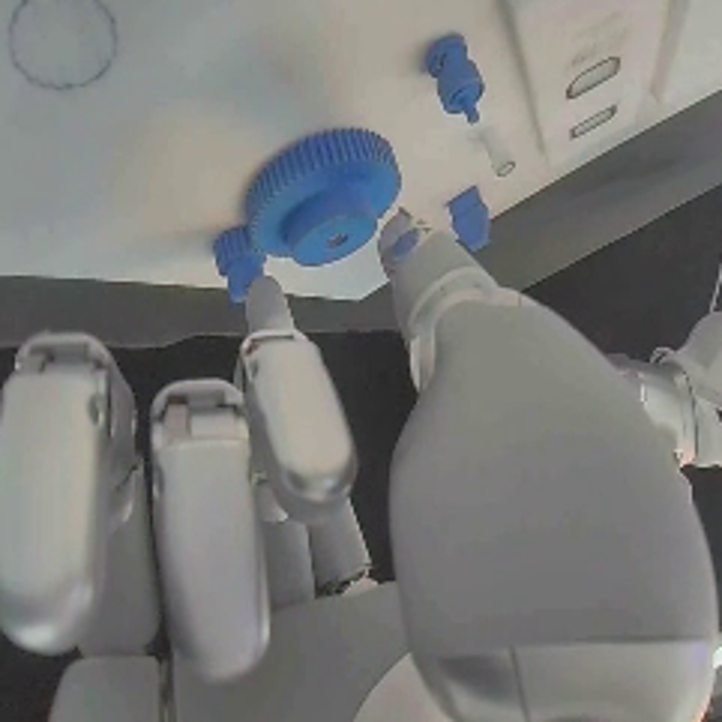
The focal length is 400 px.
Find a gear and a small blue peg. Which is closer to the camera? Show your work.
Gear: pixel (316, 193), depth: about 13.5 cm
Small blue peg: pixel (456, 76), depth: about 10.6 cm
Depths: 10.6 < 13.5
Closer to the camera: small blue peg
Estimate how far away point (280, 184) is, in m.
0.126
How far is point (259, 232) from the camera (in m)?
0.139
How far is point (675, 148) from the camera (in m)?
0.262
